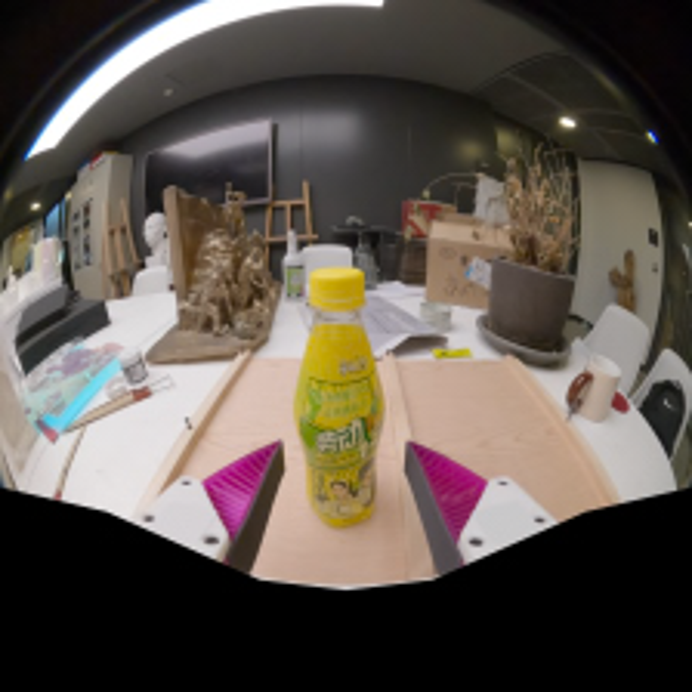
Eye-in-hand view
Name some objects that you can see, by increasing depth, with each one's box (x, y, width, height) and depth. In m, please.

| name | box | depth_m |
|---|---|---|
| yellow plastic bottle | [293, 269, 90, 259] | 0.155 |
| small glass jar | [117, 349, 31, 37] | 0.405 |
| gray plant pot | [488, 260, 87, 92] | 0.464 |
| bronze sculpture | [148, 188, 133, 177] | 0.527 |
| small glass jar | [420, 303, 31, 28] | 0.633 |
| cardboard box | [426, 219, 87, 90] | 0.779 |
| white chair | [133, 266, 37, 31] | 1.467 |
| white bust sculpture | [145, 213, 25, 53] | 1.871 |
| black television | [145, 120, 127, 93] | 1.900 |
| wooden easel | [266, 179, 52, 87] | 2.161 |

